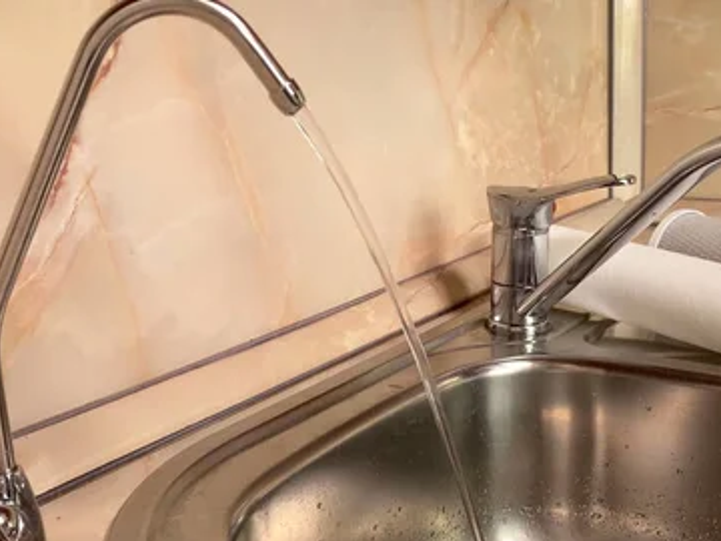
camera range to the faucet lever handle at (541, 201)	100.1 centimeters
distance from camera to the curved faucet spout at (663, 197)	92.4 centimeters
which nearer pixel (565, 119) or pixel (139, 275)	Pixel (139, 275)
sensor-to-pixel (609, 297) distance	101.2 centimeters
